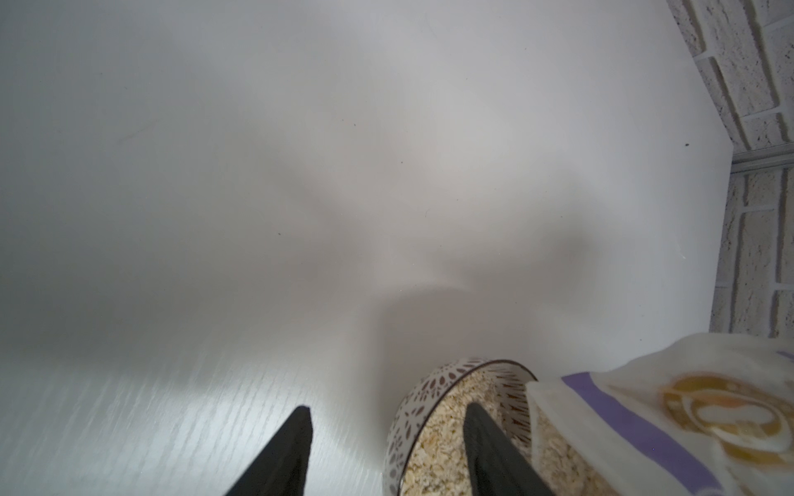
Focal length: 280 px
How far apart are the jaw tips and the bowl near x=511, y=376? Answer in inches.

~4 inches

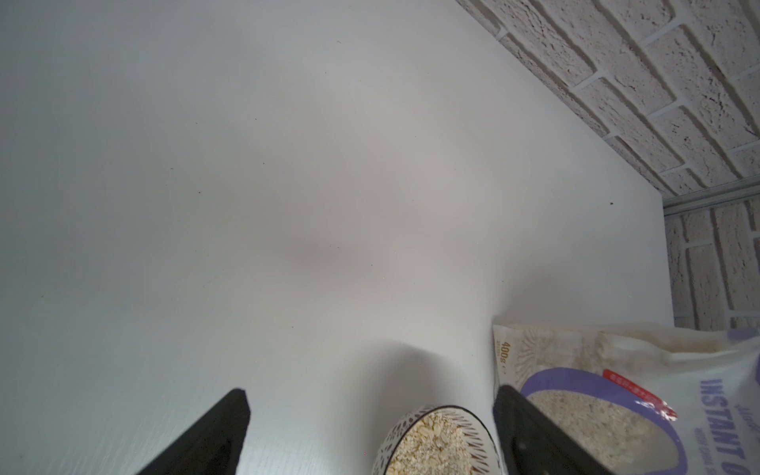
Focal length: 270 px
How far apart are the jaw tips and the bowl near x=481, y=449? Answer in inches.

~7 inches

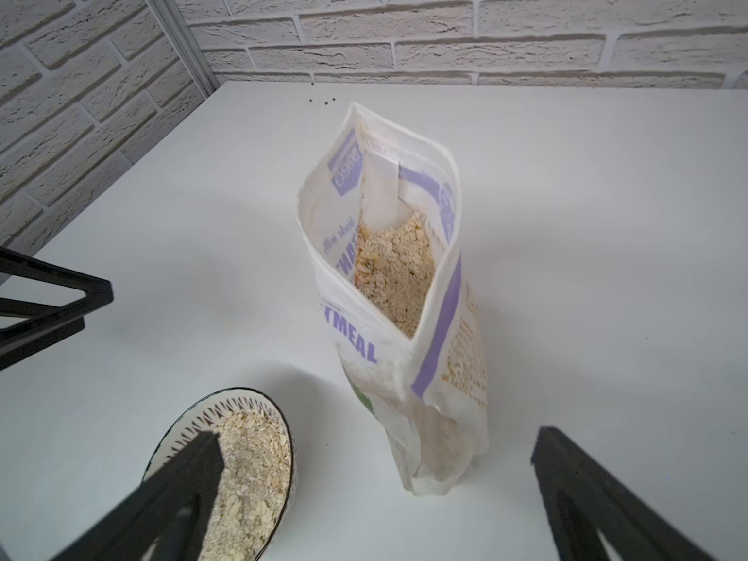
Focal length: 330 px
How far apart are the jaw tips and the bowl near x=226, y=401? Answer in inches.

~9 inches

